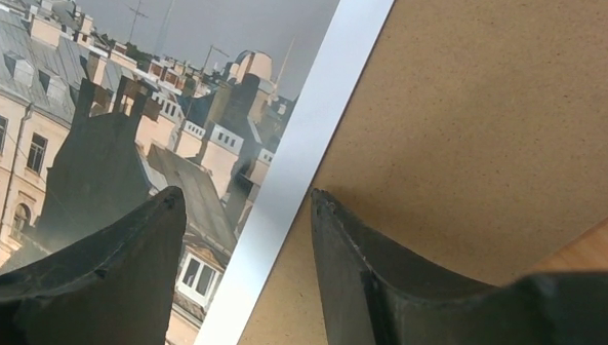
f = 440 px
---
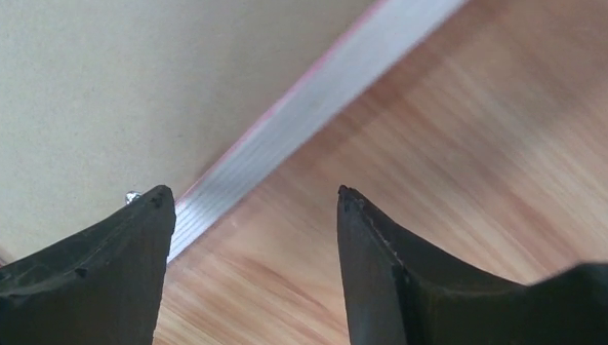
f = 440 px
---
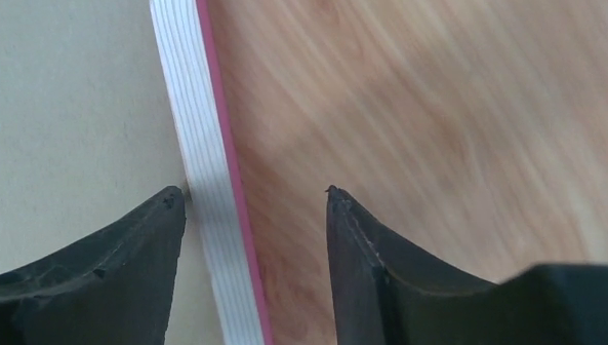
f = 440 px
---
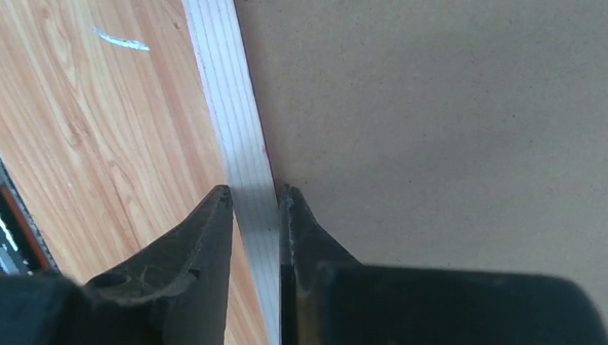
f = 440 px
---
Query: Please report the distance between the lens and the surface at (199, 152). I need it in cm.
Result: About 25 centimeters.
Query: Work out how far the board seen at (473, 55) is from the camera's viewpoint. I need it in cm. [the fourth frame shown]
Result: About 22 centimeters.
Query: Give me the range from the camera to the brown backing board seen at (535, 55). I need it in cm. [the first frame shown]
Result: About 12 centimeters.
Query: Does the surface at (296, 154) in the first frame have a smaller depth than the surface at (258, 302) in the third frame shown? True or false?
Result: True.
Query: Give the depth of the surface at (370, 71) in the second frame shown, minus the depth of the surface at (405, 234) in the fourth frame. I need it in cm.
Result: -12 centimeters.
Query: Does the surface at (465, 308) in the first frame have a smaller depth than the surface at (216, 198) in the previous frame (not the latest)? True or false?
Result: True.
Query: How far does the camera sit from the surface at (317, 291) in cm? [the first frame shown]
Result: About 15 centimeters.
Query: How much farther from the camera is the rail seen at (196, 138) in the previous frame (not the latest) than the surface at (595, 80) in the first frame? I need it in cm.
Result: 4 centimeters.
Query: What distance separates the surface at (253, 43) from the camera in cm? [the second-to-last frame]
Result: About 15 centimeters.
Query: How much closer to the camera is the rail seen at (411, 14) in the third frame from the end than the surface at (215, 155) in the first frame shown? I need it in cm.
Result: 3 centimeters.
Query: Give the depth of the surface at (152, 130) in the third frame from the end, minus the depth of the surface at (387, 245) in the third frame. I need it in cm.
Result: 7 centimeters.
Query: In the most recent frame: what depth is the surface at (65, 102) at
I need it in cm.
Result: About 25 centimeters.
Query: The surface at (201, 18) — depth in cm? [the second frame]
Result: About 14 centimeters.
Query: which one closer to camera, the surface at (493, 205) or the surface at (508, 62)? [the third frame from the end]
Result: The surface at (508, 62).
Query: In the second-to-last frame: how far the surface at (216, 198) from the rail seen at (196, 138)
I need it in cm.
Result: About 2 centimeters.
